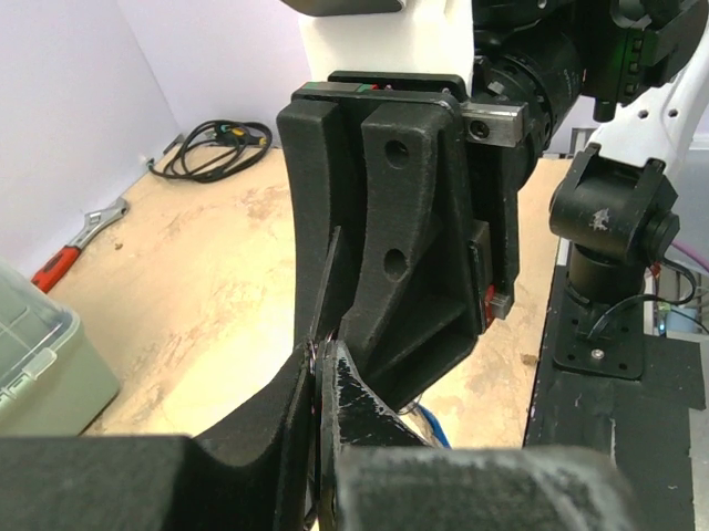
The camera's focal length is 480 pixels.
Looking at this photo, is point (460, 81) or point (624, 293) farther from where the picture was taken?
I think point (624, 293).
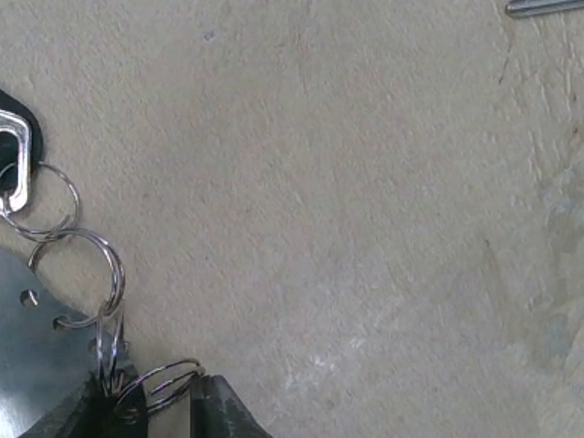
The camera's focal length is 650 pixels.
Looking at this photo, is point (512, 180) or point (30, 266) farther from where the picture was taken?
I think point (512, 180).
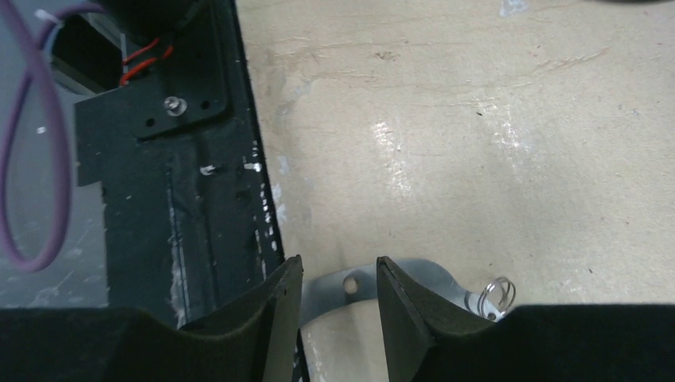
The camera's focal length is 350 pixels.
Looking at this photo, is point (285, 228) or point (253, 316) farther from where the picture was taken?
I think point (285, 228).
